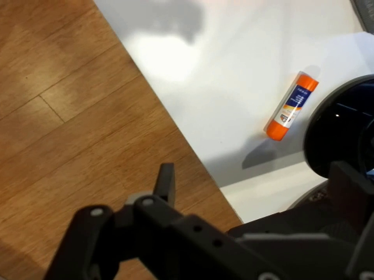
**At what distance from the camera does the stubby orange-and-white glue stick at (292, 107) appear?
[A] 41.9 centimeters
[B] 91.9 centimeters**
A

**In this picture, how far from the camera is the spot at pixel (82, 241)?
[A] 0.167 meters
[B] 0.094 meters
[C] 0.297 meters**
B

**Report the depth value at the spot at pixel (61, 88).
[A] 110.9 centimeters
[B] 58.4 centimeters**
A

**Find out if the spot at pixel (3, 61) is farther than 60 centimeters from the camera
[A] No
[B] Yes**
B

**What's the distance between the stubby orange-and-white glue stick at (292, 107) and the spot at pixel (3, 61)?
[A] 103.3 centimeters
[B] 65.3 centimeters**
A

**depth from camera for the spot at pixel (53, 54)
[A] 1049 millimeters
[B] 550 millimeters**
A

